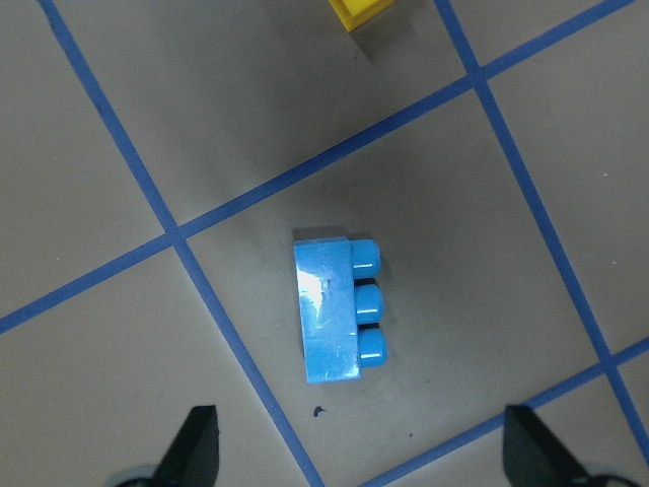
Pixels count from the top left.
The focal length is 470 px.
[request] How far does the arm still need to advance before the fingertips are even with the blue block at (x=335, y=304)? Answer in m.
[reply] 0.152 m ahead.
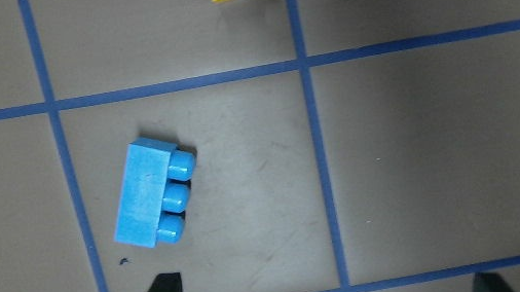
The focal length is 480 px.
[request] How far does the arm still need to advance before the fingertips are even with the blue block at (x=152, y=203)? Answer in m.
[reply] 0.274 m ahead.
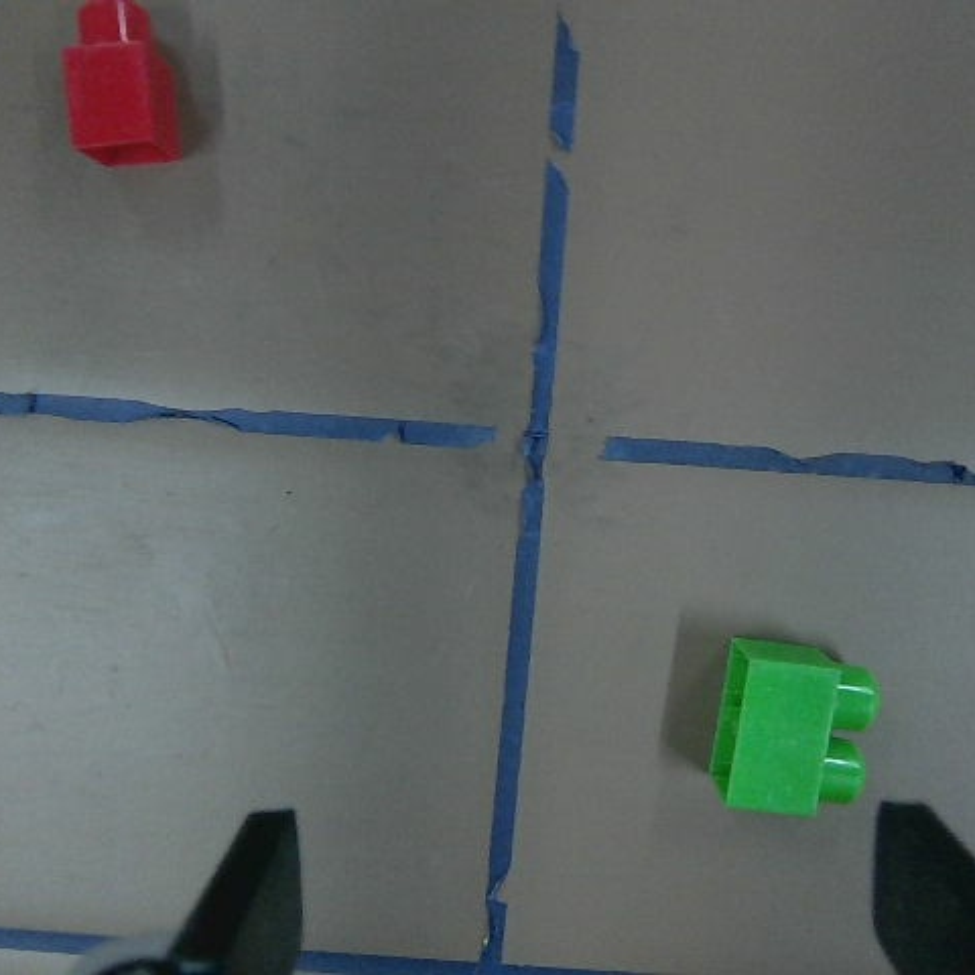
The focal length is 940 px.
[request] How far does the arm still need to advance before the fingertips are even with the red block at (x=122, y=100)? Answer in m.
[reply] 0.209 m ahead.
